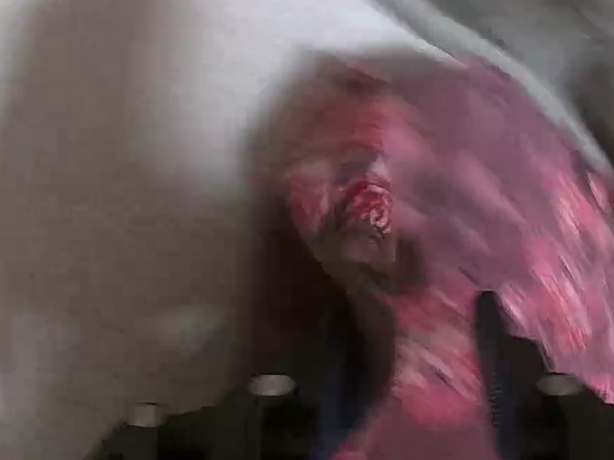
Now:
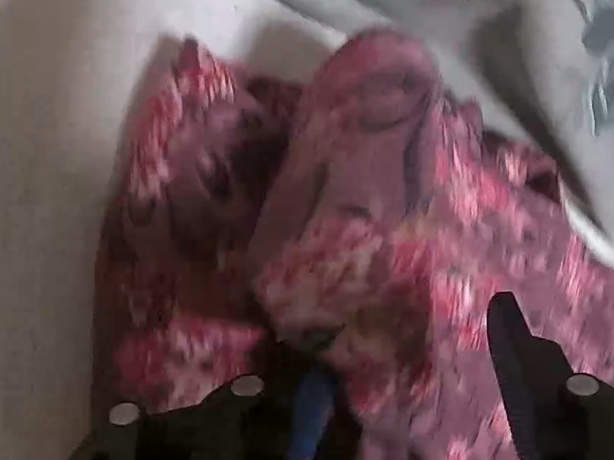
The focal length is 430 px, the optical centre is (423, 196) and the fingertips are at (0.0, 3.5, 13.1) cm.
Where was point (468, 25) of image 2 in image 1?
[568, 60]
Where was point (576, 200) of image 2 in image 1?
out of view
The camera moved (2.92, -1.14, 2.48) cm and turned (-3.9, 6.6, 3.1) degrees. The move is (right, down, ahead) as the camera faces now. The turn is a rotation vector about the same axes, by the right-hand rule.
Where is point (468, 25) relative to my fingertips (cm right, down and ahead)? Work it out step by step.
In image 1: (568, 60)
Lens distortion: too large to triangulate
Estimated depth ≈ 20.4 cm
Right of the camera ≈ 2.3 cm
Down from the camera ≈ -8.6 cm
From the fingertips = (right, down, depth) - fingertips = (2.3, -8.6, 20.4) - (0.0, 3.5, 13.1) = (2.3, -12.1, 7.3) cm
Between the fingers? no
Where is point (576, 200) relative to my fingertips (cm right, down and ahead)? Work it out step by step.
In image 1: out of view, so can't triangulate
Estimated depth ≈ 32.9 cm
Right of the camera ≈ 12.2 cm
Down from the camera ≈ 0.3 cm
From the fingertips = (right, down, depth) - fingertips = (12.2, 0.3, 32.9) - (0.0, 3.5, 13.1) = (12.2, -3.2, 19.8) cm
Between the fingers? no
